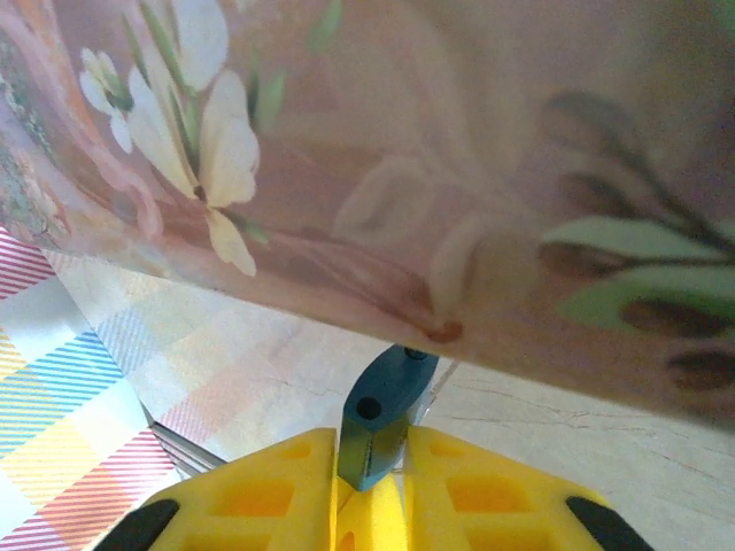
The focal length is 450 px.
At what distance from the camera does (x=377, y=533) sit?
8.8 centimetres

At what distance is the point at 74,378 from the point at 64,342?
0.170 ft

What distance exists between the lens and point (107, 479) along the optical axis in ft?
2.14

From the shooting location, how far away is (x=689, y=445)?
0.13 metres

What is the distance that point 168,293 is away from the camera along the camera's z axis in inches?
13.05

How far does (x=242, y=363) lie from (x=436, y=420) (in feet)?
0.52

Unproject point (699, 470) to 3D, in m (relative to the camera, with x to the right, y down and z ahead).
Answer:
(0.097, 0.056, 0.129)

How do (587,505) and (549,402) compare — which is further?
(549,402)

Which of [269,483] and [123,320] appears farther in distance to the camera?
[123,320]

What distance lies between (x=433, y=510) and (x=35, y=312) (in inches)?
27.17

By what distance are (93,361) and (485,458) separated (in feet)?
2.30

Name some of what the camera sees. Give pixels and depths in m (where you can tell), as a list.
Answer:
- pink tin [459, 172]
- key [378, 417]: 0.083 m

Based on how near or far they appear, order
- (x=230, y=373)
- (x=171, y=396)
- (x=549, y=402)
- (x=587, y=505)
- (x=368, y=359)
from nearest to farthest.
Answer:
1. (x=587, y=505)
2. (x=549, y=402)
3. (x=368, y=359)
4. (x=230, y=373)
5. (x=171, y=396)

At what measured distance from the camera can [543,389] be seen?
15.1 cm

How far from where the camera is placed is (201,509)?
62 mm

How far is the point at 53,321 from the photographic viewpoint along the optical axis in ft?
1.99

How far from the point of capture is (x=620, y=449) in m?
0.14

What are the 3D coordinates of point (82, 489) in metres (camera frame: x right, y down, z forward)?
(-0.394, 0.299, 0.629)
